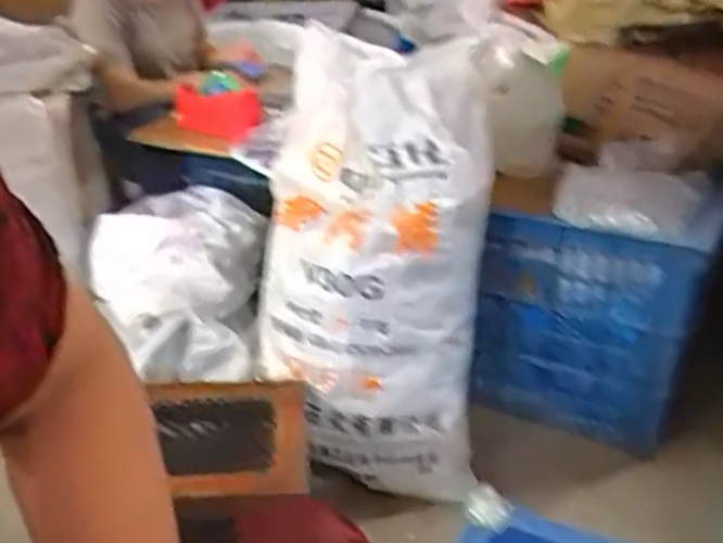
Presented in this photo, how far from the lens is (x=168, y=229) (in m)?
1.564

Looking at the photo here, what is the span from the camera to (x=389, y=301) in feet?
3.768

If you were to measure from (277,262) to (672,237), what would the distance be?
24.56 inches

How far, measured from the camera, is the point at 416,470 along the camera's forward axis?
122.1 centimetres

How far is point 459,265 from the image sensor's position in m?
1.157

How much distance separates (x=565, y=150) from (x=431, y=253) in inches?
20.05

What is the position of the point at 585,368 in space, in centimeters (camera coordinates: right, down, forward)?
(40.0, 17.3, 136.9)

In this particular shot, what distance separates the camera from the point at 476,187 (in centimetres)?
124.9

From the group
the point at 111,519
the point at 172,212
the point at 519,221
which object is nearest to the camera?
the point at 111,519

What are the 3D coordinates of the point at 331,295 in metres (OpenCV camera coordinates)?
(-0.044, 0.036, 1.141)

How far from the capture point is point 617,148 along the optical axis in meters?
1.502

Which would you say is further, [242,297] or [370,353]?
[242,297]

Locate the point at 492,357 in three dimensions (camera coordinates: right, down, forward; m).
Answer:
(0.255, 0.168, 1.495)

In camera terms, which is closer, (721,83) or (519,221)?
(519,221)

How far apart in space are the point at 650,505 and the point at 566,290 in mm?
453

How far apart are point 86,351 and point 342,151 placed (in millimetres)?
888

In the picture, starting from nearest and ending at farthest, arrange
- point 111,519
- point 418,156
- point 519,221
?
point 111,519 → point 418,156 → point 519,221

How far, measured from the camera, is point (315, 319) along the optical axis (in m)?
1.156

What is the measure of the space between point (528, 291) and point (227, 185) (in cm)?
75.0

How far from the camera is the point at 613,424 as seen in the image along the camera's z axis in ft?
4.490

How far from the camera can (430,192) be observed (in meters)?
1.156
